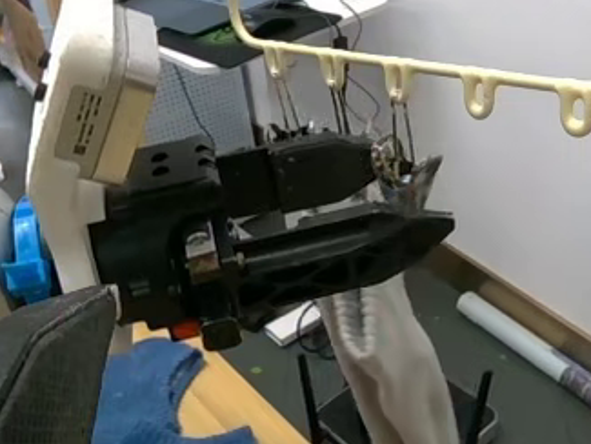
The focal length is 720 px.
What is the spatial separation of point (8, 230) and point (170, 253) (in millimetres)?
54

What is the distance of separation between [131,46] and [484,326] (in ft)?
4.464

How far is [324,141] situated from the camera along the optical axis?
0.793 ft

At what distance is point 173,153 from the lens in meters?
0.226

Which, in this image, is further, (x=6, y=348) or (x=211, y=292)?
(x=211, y=292)

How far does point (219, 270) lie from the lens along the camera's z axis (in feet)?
0.684

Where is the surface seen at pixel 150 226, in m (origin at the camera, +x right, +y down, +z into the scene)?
(-0.043, 0.001, 0.209)

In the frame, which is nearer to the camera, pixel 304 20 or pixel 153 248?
pixel 153 248

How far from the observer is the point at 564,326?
4.411ft

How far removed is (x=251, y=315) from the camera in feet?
0.732

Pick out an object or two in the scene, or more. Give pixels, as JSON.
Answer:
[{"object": "light grey sock", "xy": [390, 370]}]

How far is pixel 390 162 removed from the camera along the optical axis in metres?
0.247

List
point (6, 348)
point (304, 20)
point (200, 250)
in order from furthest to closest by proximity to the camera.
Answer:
1. point (304, 20)
2. point (200, 250)
3. point (6, 348)

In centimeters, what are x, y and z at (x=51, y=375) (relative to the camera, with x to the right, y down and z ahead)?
(-2.7, 1.7, 7.9)

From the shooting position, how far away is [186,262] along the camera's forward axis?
0.698 feet

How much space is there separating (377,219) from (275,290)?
39mm

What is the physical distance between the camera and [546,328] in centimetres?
139.2
